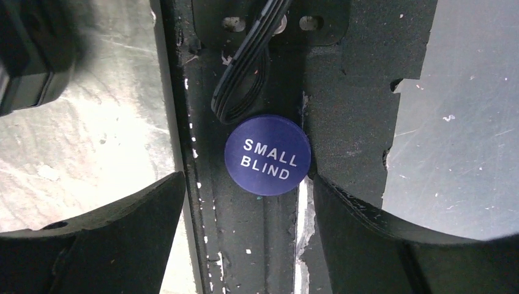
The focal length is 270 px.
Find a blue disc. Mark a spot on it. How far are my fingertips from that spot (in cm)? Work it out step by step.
Where the fingertips would meet: pixel (247, 179), depth ≈ 14.9 cm
Blue disc: pixel (267, 155), depth ≈ 14.4 cm
Ahead = object depth - fingertip depth = 14.4 - 14.9 = -0.5 cm
Right of the fingertips ≈ 1.1 cm
Down from the fingertips ≈ -1.4 cm
Distance = sqrt(ahead^2 + right^2 + down^2) = sqrt((-0.5)^2 + 1.1^2 + (-1.4)^2) = 1.8 cm
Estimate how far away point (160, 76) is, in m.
0.132
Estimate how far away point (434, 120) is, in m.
0.147
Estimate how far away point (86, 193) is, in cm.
15.5
